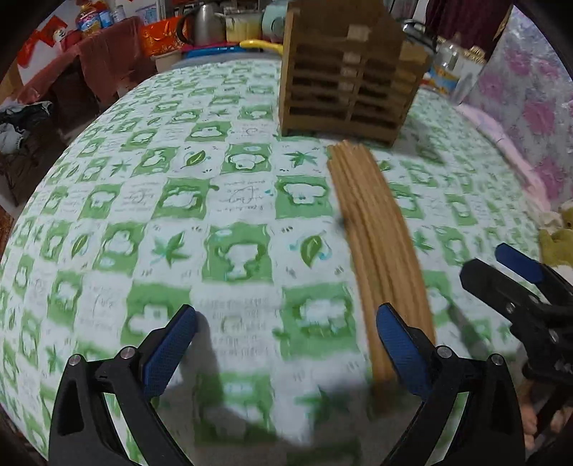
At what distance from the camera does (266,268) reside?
0.434 feet

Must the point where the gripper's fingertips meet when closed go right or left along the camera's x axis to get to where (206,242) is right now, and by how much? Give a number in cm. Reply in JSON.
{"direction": "left", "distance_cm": 5.2}

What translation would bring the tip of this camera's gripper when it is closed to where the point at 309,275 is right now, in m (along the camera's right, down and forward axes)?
(0.014, -0.016, 0.003)

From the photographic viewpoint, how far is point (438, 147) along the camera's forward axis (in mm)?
258

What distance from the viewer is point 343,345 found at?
11.3cm

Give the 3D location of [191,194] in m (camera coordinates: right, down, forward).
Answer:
(-0.074, -0.038, 0.155)

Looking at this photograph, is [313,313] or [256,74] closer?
[313,313]

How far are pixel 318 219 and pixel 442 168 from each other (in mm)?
213

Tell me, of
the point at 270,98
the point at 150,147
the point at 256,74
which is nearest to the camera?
the point at 150,147

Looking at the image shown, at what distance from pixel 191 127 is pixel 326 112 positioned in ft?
0.491

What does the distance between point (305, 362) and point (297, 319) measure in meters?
0.025

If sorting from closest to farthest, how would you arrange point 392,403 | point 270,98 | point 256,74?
point 392,403
point 270,98
point 256,74

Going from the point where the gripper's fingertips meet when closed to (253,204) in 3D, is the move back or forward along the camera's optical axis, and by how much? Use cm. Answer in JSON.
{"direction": "forward", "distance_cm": 2.6}

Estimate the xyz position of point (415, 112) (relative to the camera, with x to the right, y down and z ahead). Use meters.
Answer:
(0.256, -0.263, 0.326)

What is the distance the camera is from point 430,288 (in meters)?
0.138

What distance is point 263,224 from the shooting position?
149 millimetres

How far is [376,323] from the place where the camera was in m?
0.110

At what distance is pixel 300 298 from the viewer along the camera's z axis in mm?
125

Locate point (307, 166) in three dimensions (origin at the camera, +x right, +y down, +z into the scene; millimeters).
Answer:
(18, -70, 187)

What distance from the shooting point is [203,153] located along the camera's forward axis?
0.183 m

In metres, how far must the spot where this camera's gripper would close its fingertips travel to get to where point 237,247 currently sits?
0.046

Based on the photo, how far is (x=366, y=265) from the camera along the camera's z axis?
0.450ft

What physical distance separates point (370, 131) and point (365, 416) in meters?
0.262

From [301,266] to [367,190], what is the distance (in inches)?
3.55

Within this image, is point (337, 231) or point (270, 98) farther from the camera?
point (270, 98)

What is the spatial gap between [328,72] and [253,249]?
0.175m
